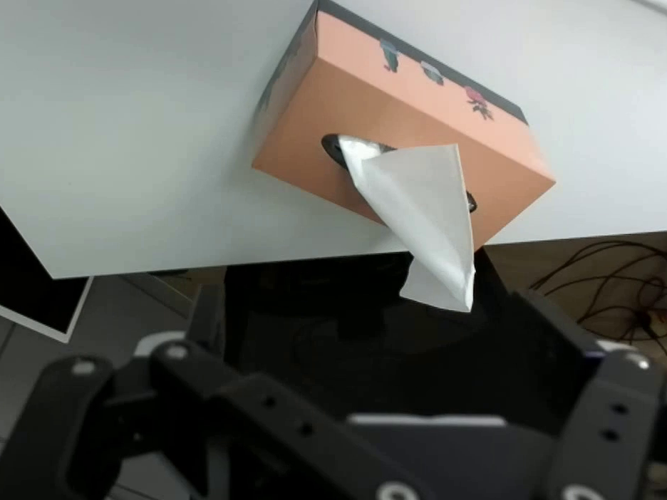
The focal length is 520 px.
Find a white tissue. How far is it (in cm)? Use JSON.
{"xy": [407, 180], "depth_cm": 39.0}
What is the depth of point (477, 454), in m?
0.088
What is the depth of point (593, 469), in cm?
7.4
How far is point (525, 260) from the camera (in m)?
1.696
